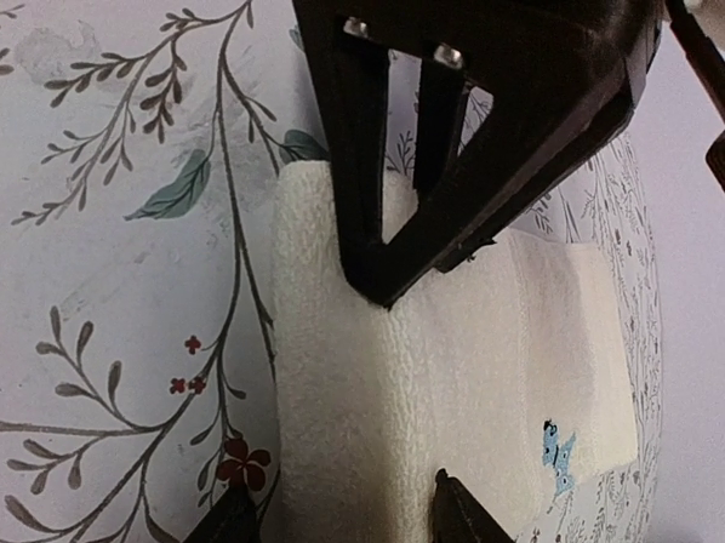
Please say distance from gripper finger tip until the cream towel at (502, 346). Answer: 3.3 in
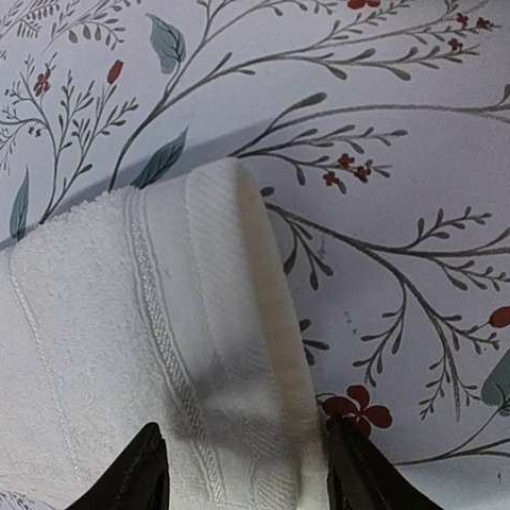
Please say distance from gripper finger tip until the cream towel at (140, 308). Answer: 1.9 in
